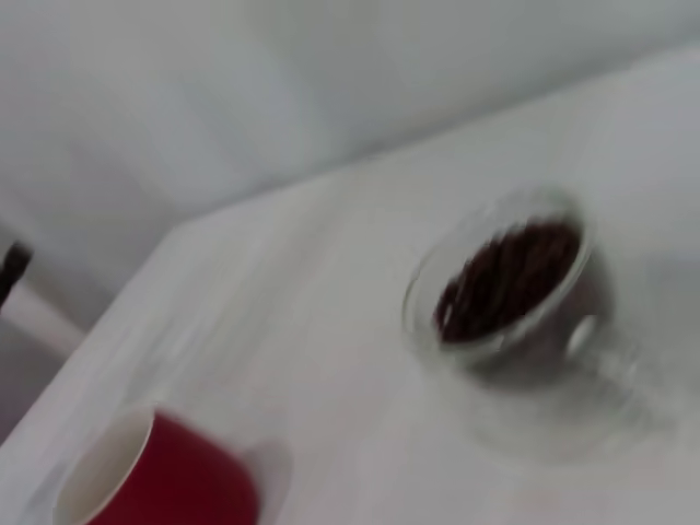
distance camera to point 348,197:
62.0 centimetres.
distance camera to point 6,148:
100.2 centimetres.
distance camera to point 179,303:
73.7 centimetres.
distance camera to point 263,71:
63.6 centimetres.
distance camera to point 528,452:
29.4 centimetres.
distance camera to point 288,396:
45.9 centimetres.
